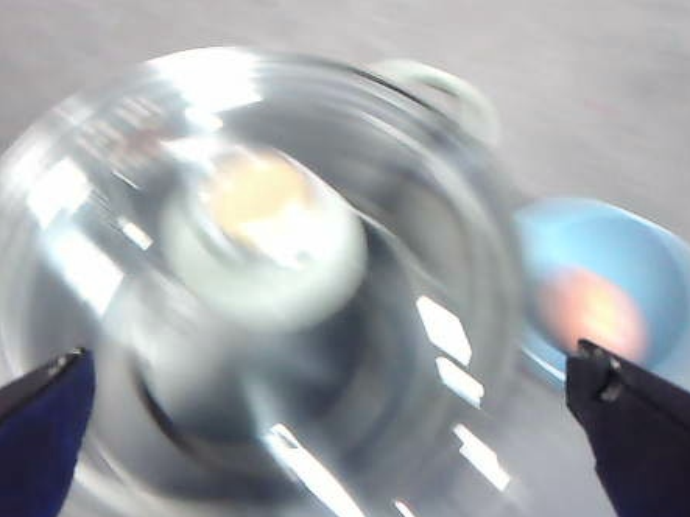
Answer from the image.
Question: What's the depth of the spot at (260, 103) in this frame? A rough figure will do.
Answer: It's about 0.36 m away.

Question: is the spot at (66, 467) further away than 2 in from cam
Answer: Yes.

